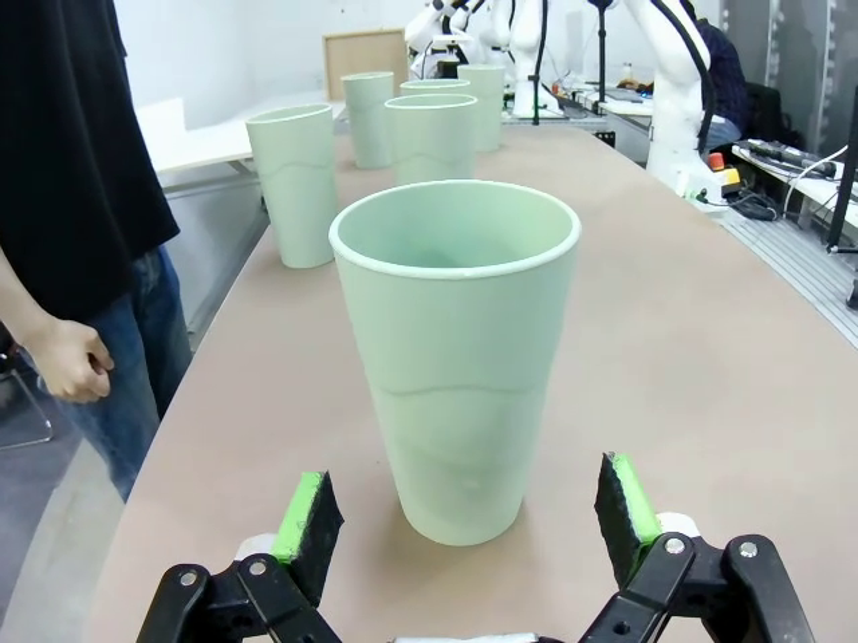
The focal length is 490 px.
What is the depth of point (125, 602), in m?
0.196
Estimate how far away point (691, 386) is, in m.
0.320
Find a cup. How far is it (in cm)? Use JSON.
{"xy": [463, 358], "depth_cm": 14.8}
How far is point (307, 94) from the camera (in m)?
2.891
